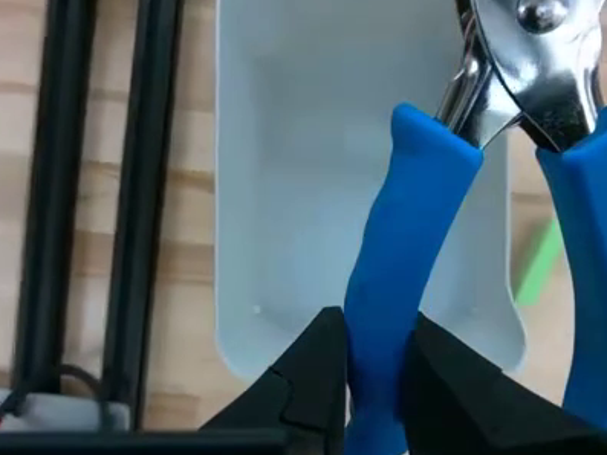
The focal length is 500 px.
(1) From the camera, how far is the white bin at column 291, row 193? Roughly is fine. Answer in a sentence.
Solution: That's 29 centimeters.
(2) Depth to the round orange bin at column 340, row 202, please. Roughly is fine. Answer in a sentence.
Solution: I don't see the round orange bin anywhere in the frame.
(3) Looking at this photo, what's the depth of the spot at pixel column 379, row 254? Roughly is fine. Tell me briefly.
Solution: Estimated at 9 centimeters.
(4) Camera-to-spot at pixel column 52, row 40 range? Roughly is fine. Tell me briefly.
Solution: 30 centimeters or so.
